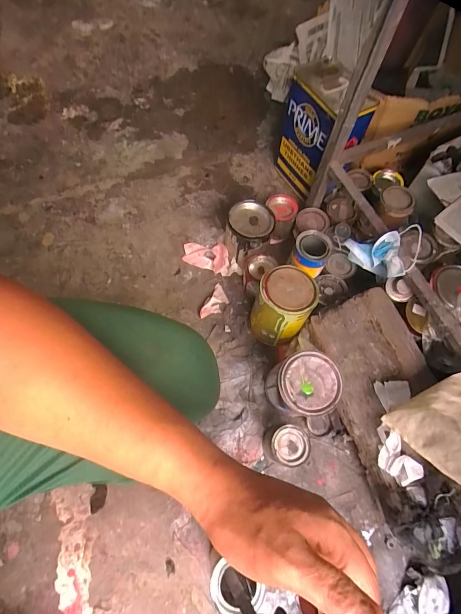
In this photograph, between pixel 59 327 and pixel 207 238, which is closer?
pixel 59 327

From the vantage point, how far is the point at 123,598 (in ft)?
1.745

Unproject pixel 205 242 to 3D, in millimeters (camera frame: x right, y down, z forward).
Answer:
(-58, -147, 780)

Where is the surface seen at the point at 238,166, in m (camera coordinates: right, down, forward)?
(0.021, -0.358, 0.868)

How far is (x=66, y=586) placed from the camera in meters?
0.533

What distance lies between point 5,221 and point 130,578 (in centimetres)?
77.2

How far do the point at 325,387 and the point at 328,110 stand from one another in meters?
0.493

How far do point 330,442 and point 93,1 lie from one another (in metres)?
1.443

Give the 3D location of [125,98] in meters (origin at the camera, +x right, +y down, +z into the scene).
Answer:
(-0.294, -0.586, 0.956)

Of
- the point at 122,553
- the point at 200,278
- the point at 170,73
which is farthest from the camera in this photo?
the point at 170,73

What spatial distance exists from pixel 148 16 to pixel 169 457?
1.282 metres

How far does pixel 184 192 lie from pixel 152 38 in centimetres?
55.8

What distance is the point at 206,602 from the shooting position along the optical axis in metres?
0.533

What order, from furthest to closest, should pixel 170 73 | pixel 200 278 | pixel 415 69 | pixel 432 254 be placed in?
pixel 170 73 > pixel 415 69 > pixel 200 278 > pixel 432 254

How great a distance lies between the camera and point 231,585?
1.573 feet

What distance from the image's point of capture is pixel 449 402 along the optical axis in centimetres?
48.3

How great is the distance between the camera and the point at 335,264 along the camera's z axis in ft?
2.345

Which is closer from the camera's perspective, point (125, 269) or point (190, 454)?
point (190, 454)

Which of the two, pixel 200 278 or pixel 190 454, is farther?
pixel 200 278

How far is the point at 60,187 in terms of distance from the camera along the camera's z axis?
2.822 feet

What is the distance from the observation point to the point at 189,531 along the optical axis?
1.874ft

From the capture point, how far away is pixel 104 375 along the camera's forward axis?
0.842ft

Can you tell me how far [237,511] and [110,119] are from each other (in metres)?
1.019
